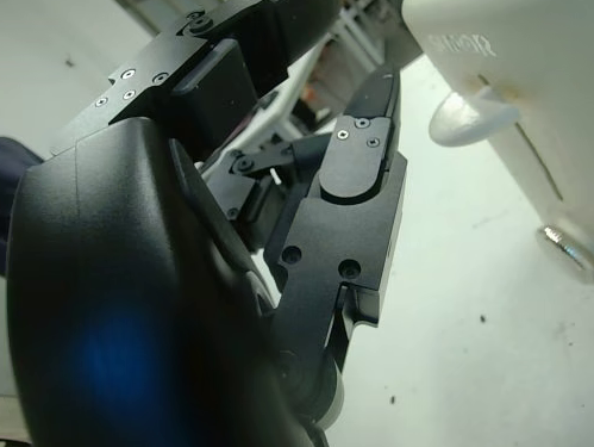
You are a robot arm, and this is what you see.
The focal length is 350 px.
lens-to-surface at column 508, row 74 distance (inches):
5.0
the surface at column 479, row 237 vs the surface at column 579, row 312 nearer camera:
surface at column 579, row 312
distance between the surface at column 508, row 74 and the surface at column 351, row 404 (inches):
9.7
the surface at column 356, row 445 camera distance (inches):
10.1
